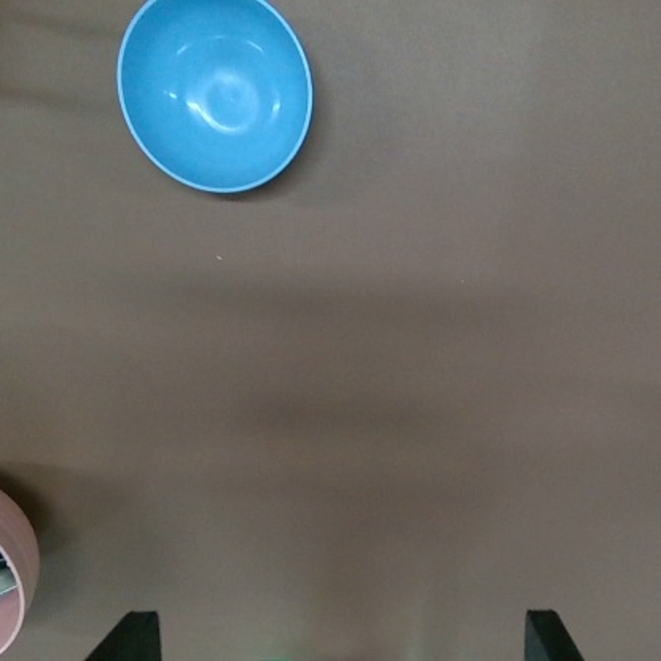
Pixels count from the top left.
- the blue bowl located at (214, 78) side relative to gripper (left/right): Left.
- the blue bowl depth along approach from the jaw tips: 31.9 cm.
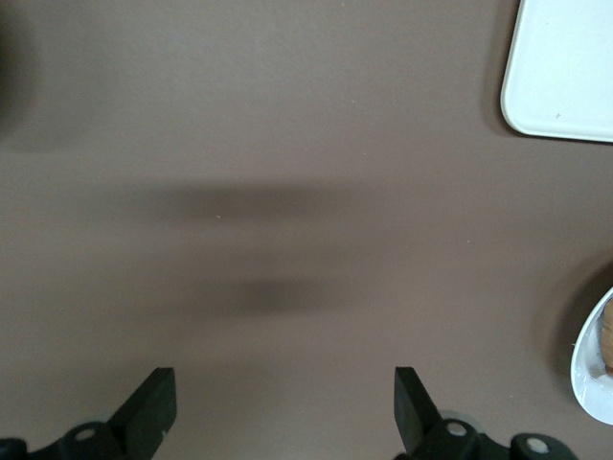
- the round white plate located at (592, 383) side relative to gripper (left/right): Right.
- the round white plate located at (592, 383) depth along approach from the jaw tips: 24.3 cm.
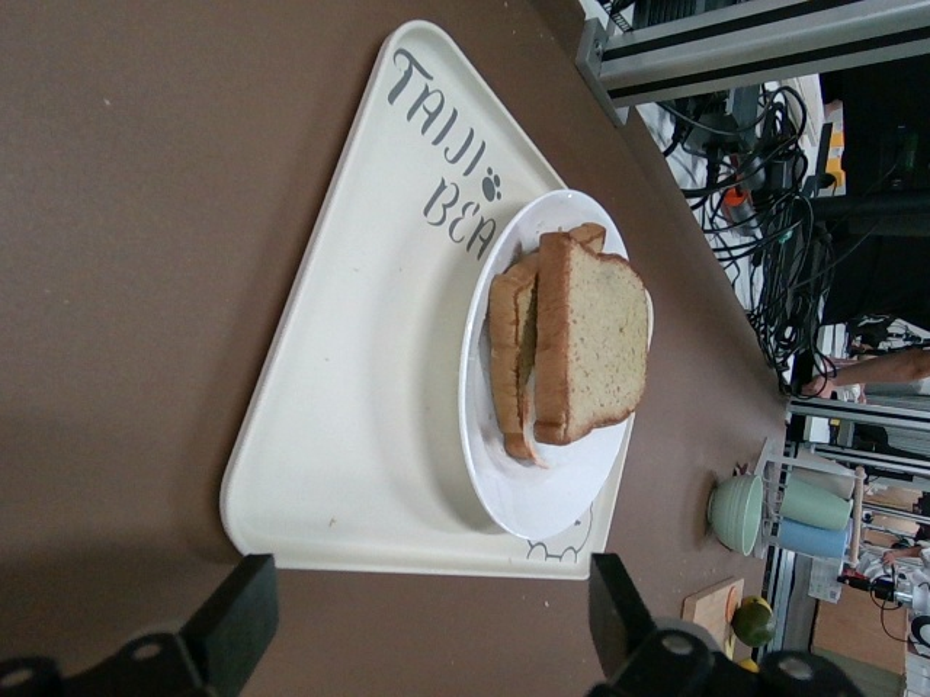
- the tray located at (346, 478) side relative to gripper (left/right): Left.
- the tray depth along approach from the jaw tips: 10.3 cm.
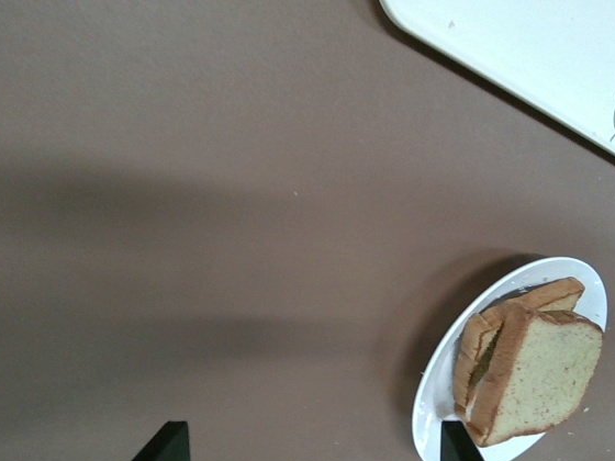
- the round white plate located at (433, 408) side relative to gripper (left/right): Right.
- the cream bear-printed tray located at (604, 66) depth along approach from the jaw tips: 17.3 cm.
